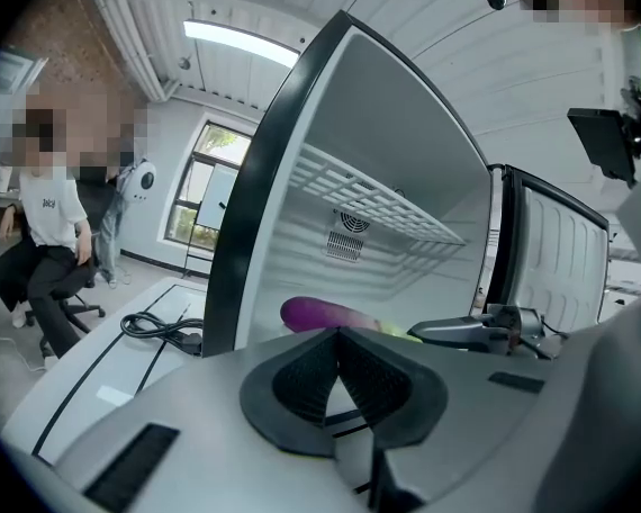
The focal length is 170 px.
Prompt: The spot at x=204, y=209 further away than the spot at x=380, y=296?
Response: Yep.

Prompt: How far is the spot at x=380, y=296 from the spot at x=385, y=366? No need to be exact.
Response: 39 cm.

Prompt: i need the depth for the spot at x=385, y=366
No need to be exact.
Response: 7 cm.

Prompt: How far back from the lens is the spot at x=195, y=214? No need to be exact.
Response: 253 cm.

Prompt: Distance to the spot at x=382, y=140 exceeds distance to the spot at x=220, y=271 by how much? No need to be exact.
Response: 16 cm.

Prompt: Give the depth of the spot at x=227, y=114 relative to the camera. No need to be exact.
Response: 219 cm.

